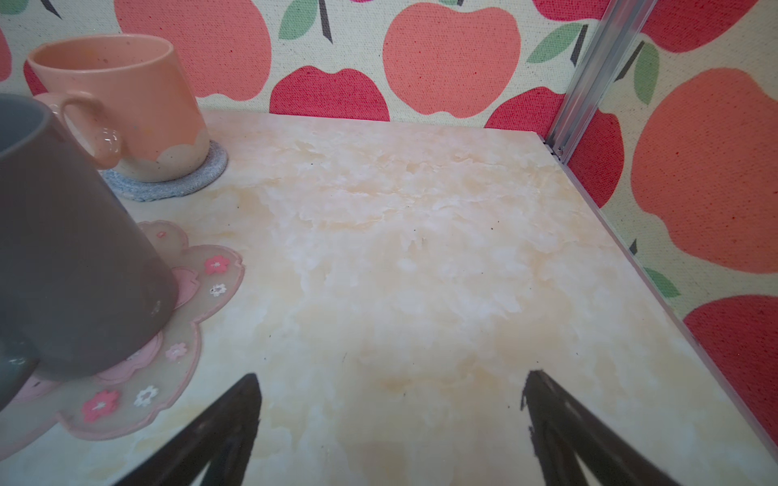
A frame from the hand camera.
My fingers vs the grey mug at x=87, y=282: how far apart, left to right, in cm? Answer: left by 14.8
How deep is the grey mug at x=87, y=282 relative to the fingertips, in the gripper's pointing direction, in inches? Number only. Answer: 1.9
